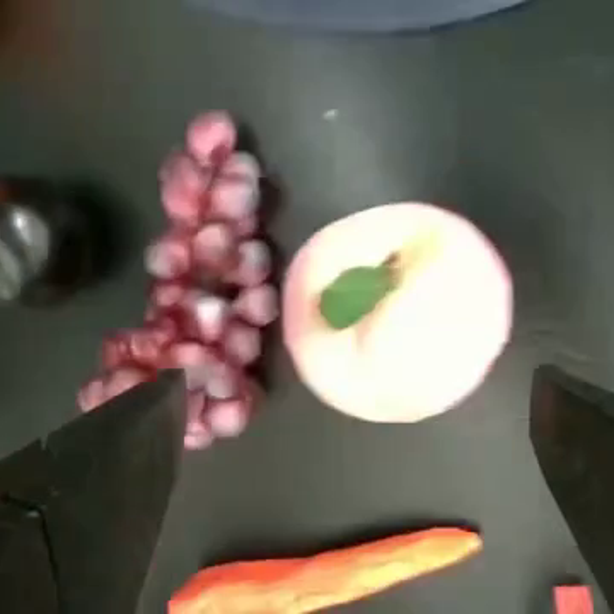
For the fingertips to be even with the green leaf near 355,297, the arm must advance 5.1 cm.
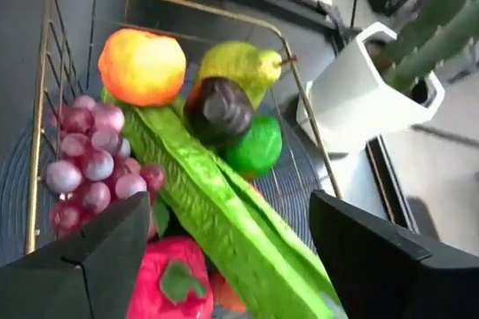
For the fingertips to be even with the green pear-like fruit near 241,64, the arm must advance 15.7 cm.
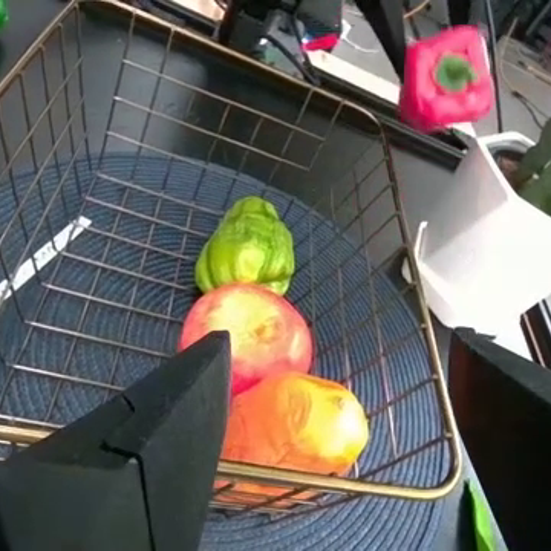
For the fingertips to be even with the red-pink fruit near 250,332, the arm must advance 14.1 cm.
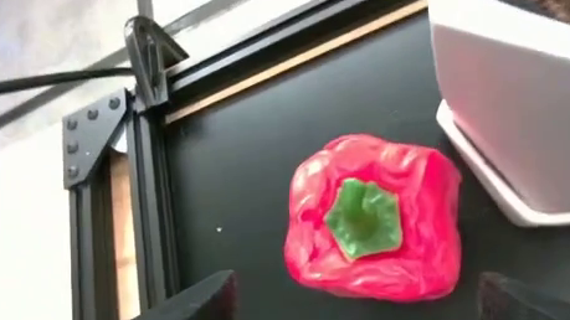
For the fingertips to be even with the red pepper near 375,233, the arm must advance 3.7 cm.
